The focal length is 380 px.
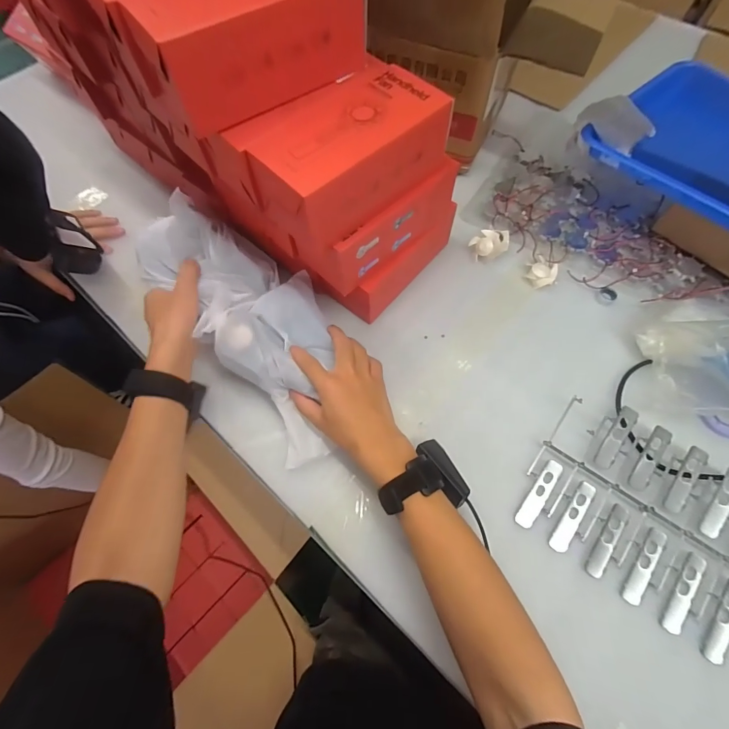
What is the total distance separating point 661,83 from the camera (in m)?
0.562

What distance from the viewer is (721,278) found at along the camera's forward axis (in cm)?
50.5

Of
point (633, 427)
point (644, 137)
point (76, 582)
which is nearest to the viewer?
point (76, 582)

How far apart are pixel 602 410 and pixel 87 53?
2.511 feet

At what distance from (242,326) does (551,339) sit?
1.269ft

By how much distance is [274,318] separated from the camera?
457mm

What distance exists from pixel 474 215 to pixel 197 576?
0.931 meters

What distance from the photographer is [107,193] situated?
62.7 cm

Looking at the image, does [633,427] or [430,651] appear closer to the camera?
[430,651]

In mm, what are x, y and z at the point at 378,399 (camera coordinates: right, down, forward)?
(14, 37, 405)

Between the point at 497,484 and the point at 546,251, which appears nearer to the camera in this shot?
the point at 497,484

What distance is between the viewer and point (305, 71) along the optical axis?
1.144 ft

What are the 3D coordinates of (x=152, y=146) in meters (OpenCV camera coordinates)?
(-0.312, -0.321, 0.562)

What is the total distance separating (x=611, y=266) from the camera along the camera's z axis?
53.3 centimetres

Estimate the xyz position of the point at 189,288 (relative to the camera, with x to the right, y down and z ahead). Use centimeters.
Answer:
(-20.1, -8.8, 44.0)

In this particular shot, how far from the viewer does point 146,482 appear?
12.94 inches

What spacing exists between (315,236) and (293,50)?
6.10 inches

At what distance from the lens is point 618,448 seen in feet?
1.368

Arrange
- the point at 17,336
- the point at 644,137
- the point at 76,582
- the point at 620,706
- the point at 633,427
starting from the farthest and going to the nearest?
1. the point at 17,336
2. the point at 644,137
3. the point at 633,427
4. the point at 620,706
5. the point at 76,582

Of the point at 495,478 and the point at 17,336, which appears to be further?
the point at 17,336

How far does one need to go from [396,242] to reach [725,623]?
0.498 m

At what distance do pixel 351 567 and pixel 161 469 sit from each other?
8.38 inches

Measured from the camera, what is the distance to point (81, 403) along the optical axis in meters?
0.677
